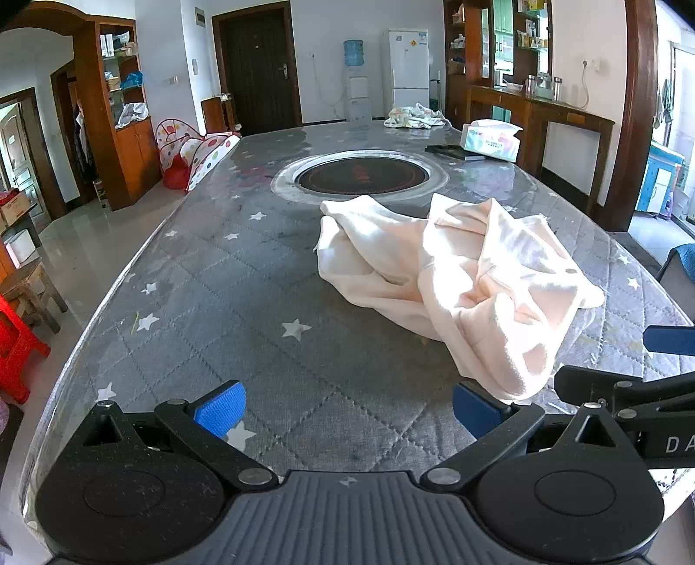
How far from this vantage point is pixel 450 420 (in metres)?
0.187

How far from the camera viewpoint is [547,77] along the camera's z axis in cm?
158.7

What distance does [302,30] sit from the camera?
3.050m

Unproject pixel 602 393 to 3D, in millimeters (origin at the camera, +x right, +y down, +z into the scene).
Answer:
(108, 38, 103)

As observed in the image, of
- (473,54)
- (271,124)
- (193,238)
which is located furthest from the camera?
(271,124)

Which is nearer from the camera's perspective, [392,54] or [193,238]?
[193,238]

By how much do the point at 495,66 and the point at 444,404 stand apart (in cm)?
443.6

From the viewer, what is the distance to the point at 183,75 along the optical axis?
8.345ft

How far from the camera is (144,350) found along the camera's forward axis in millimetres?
248

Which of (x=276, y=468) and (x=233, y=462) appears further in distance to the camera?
(x=276, y=468)

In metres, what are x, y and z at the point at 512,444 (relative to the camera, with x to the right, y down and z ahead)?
(0.041, 0.035, 0.068)

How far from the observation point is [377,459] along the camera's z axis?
173mm

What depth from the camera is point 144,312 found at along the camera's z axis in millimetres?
288

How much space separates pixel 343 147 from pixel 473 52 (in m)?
3.879

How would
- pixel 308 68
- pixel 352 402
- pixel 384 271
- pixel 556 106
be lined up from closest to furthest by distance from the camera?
pixel 352 402 < pixel 384 271 < pixel 556 106 < pixel 308 68

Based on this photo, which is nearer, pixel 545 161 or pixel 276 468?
pixel 276 468

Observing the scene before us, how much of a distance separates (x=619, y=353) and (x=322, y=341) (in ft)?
0.857

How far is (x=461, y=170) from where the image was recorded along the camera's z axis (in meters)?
0.544

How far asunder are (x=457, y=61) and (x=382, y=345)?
464.2cm

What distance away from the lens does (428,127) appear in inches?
33.74

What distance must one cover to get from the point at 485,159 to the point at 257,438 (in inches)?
26.64

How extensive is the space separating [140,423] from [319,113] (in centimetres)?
461.5

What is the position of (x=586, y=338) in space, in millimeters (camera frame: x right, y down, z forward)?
(206, 29, 225)
